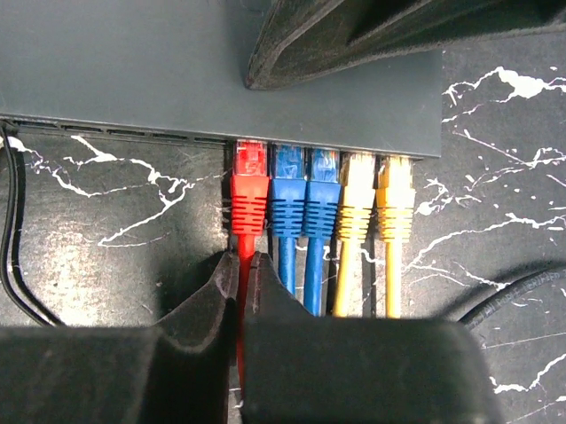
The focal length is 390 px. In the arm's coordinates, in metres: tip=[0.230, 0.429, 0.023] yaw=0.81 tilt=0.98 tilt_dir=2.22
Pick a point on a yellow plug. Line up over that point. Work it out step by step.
Yellow plug: at (396, 193)
Spot straight below the gripper: (244, 260)
Error right in the image ≈ 0.057 m
Error up in the image ≈ 0.026 m
Image right, in the arm's axes = (cos(yaw), sin(yaw)) = (cos(0.81), sin(0.81)) = (0.689, 0.724)
Image up, in the arm's axes = (-sin(yaw), cos(yaw)) = (-0.724, 0.689)
Move = error right × image right + error up × image up = 0.057 × (0.689, 0.724) + 0.026 × (-0.724, 0.689) = (0.020, 0.059) m
Goal = tip + move = (0.230, 0.429) + (0.020, 0.059) = (0.250, 0.488) m
Length of the move = √(0.020² + 0.059²) = 0.062 m
Lined up already (within 0.02 m)? 0.062 ≥ 0.02, so no
